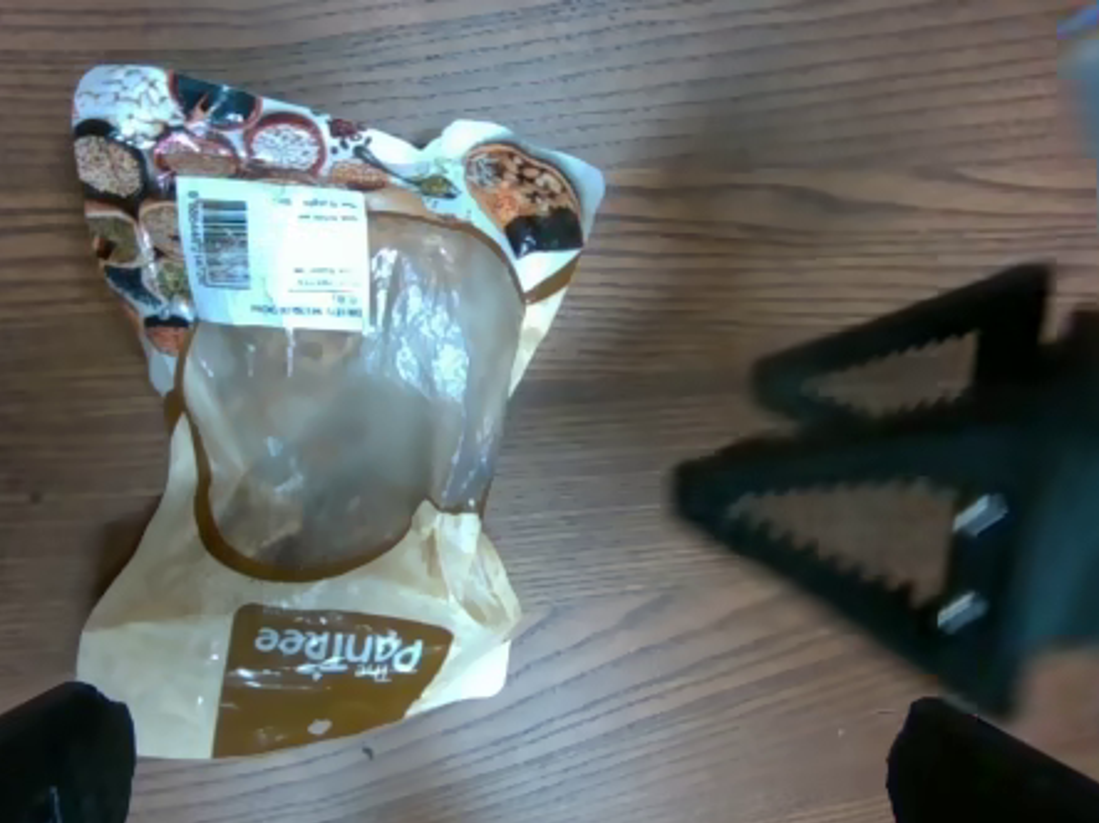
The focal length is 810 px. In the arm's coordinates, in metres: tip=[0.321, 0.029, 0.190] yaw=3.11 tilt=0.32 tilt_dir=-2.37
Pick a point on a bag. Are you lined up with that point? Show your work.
Bag: pixel (328, 497)
Going straight down, the gripper lands at: (387, 445)
Error right in the image: about -0.017 m
Error up in the image: about -0.018 m
Image right, in the arm's axes = (cos(yaw), sin(yaw)) = (cos(3.11), sin(3.11)) = (-1.000, 0.032)
Image up, in the arm's axes = (-sin(yaw), cos(yaw)) = (-0.032, -1.000)
Move = error right * image right + error up * image up = -0.017 * (-1.000, 0.032) + (-0.018) * (-0.032, -1.000) = (0.018, 0.017) m
New position = tip + move = (0.321, 0.029) + (0.018, 0.017) = (0.339, 0.046) m
Length of the move = sqrt(0.018^2 + 0.017^2) = 0.025 m
Lined up (within 0.02 m)? 0.025 >= 0.02, so no
